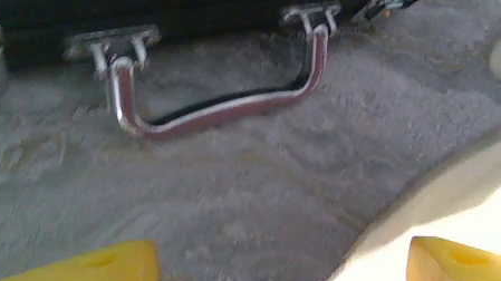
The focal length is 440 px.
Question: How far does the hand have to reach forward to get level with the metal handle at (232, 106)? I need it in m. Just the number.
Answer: 0.107

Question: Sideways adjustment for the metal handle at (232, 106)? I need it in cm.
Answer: 2.1 left

